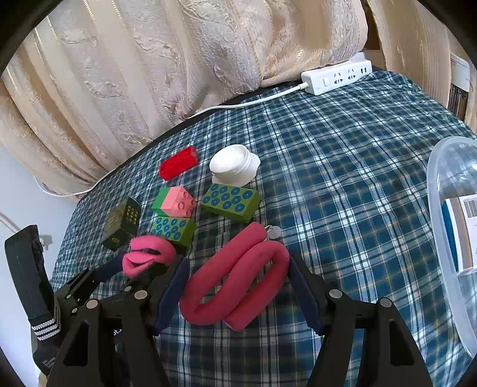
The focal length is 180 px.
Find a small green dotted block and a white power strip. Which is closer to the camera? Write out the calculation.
Small green dotted block: at (237, 203), depth ≈ 17.4 cm
White power strip: at (323, 79), depth ≈ 24.1 cm
Depths: 17.4 < 24.1
Closer: small green dotted block
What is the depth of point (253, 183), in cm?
20.2
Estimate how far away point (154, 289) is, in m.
0.077
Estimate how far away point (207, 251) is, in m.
0.174
